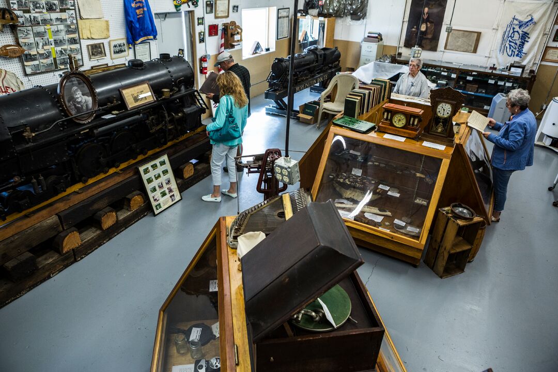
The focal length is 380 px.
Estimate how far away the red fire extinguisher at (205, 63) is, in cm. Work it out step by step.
Edge pixels: (205, 54), (203, 74)
Physical size: about 38.5 cm
Apparent size = sqrt((205 - 203)^2 + (74 - 54)^2) = 20 px
Distance = focal length * physical size / apparent size = 380 * 38.5 / 20 = 731.5 cm
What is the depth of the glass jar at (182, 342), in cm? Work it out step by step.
Edge pixels: (179, 333), (183, 354)
Physical size: about 13.9 cm
Apparent size = sqrt((183 - 179)^2 + (354 - 333)^2) = 21 px
Distance = focal length * physical size / apparent size = 380 * 13.9 / 21 = 251.5 cm
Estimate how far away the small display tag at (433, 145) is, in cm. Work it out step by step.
Edge pixels: (422, 143), (445, 148)
Physical size: about 24.8 cm
Apparent size = sqrt((445 - 422)^2 + (148 - 143)^2) = 24 px
Distance = focal length * physical size / apparent size = 380 * 24.8 / 24 = 392.7 cm
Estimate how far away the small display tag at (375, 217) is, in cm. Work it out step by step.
Edge pixels: (363, 214), (382, 219)
Physical size: about 21.4 cm
Apparent size = sqrt((382 - 363)^2 + (219 - 214)^2) = 20 px
Distance = focal length * physical size / apparent size = 380 * 21.4 / 20 = 406.6 cm
